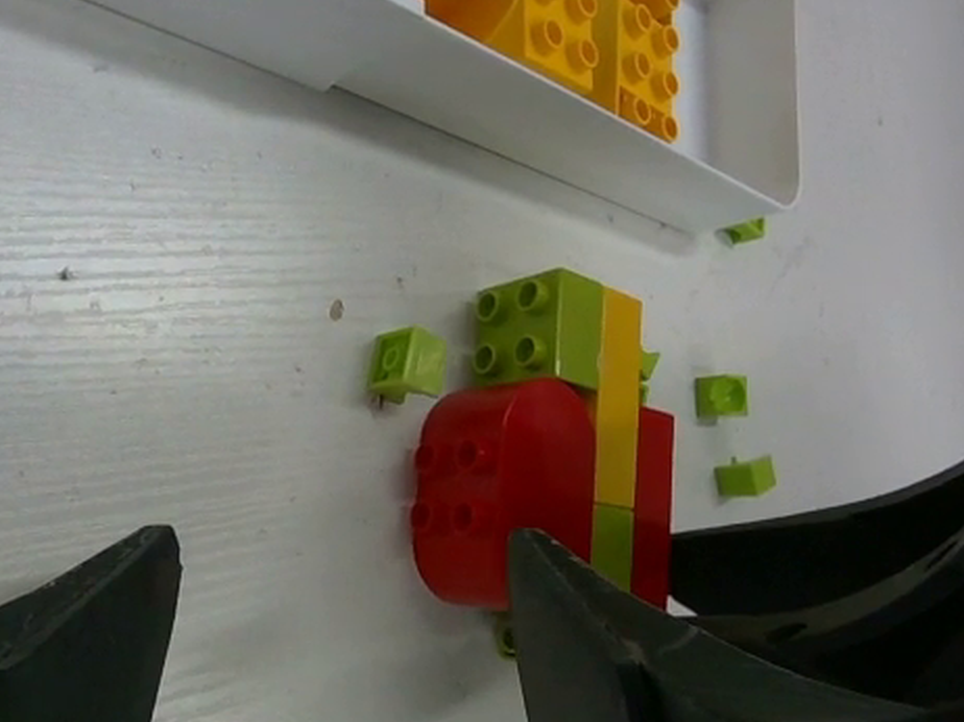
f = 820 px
which is farther from the gripper fingertips, the white tray near (293, 11) or the green lego near (405, 362)?
the white tray
The lime green brick near (614, 522) stays put; if you carried the green lego near (405, 362) there, would you move it right or left across the image?
right
Judging by the image, which way, down or up, should the lime green brick near (614, 522) go to reach the green lego near (405, 362)?
up
